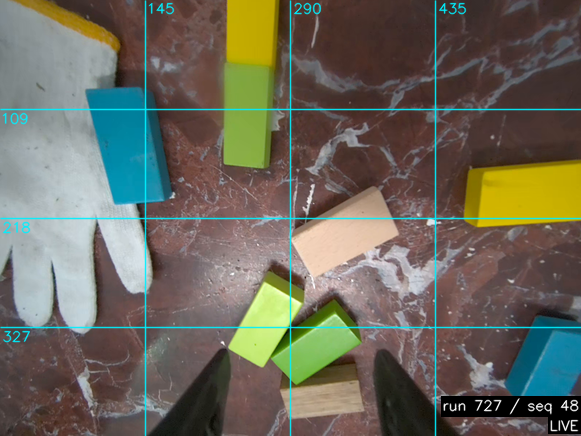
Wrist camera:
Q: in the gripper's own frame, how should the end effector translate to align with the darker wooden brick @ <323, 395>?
Move 1.5 cm right and 10.2 cm down.
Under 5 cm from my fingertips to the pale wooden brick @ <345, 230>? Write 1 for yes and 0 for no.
0
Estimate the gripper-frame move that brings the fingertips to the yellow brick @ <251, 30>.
2.6 cm left, 11.2 cm up and 8.8 cm forward to get there.
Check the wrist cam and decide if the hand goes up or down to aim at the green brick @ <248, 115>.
Go up.
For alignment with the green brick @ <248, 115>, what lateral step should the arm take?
My estimate is 3.1 cm left.
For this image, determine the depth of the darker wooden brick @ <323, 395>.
The depth is 18.2 cm.
